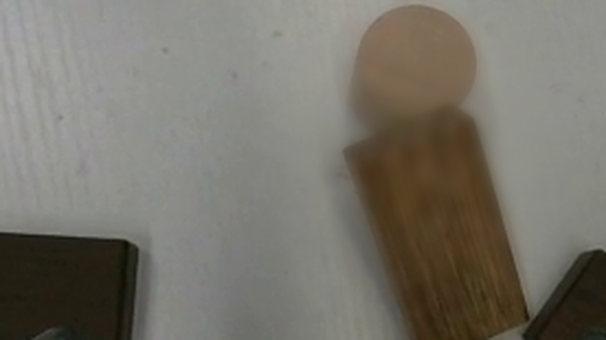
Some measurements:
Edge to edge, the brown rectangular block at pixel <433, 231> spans 1.2 inches.
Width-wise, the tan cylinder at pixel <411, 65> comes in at 1.2 inches.
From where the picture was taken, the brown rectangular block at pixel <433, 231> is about 8.1 inches away.
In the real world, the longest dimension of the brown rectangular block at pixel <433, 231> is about 2.4 inches.
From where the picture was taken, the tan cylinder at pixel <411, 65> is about 8.3 inches away.
